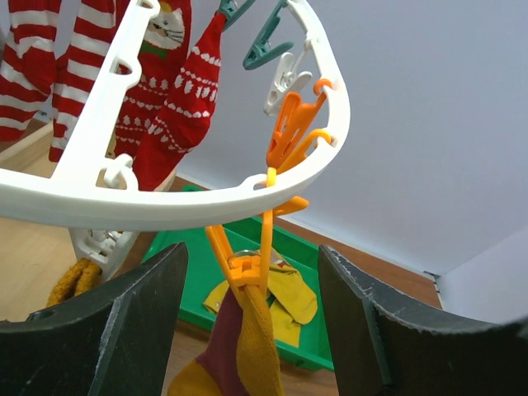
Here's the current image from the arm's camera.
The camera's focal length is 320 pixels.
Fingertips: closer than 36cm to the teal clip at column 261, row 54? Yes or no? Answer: Yes.
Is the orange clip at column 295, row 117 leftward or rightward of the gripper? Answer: Right.
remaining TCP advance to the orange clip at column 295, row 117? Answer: 0.116m.
